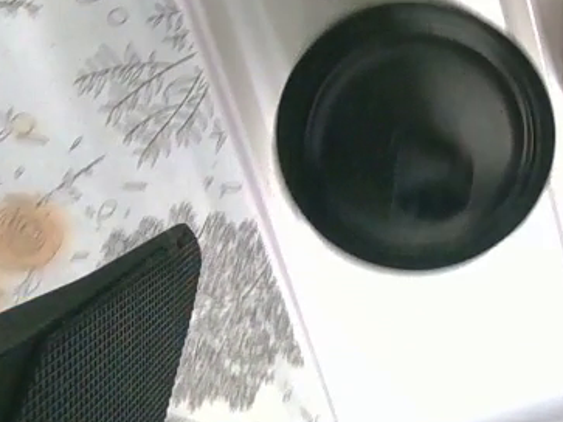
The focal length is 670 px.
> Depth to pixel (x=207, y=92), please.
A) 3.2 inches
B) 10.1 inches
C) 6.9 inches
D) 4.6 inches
B)
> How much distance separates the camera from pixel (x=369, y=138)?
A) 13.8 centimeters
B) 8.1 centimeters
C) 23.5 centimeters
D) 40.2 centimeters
A)
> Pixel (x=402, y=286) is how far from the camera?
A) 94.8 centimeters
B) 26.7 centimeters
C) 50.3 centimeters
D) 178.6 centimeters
B)
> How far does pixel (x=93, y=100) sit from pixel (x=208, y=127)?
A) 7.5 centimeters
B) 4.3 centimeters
B)
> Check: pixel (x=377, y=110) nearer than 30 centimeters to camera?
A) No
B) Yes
B)
